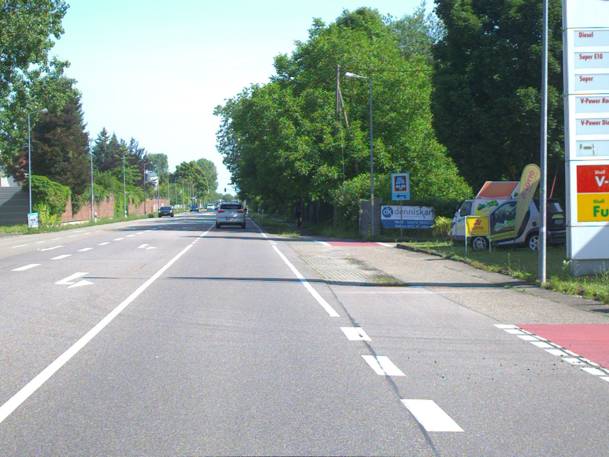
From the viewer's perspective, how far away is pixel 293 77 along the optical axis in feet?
252

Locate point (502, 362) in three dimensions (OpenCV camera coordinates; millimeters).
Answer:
(1910, 1281, 12611)

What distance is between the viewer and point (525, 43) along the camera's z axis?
174 feet

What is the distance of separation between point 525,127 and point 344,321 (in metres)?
37.8

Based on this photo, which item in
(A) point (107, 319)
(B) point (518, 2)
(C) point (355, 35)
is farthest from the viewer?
(C) point (355, 35)

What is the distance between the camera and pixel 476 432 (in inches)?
342

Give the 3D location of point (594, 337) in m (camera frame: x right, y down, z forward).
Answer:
(3.30, 1.24, 14.89)

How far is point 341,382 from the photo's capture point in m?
11.0

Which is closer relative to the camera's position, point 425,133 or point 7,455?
point 7,455

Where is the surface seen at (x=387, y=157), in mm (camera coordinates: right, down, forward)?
(4488, -3800, 70638)

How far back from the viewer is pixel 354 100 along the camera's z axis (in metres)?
71.7

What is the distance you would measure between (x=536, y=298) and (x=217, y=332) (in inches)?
295

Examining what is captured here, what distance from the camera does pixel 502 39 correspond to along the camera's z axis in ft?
176

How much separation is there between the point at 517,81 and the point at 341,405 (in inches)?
1766

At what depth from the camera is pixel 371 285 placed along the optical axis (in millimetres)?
24614

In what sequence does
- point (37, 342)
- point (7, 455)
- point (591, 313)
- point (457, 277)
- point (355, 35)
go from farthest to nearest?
point (355, 35), point (457, 277), point (591, 313), point (37, 342), point (7, 455)

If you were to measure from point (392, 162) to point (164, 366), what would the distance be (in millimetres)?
58978

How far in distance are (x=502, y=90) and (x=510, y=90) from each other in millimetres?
359

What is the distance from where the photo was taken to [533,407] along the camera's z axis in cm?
981

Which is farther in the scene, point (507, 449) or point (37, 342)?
point (37, 342)

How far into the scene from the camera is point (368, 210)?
207 feet

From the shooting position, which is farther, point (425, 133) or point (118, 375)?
point (425, 133)

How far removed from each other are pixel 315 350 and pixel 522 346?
2388 mm
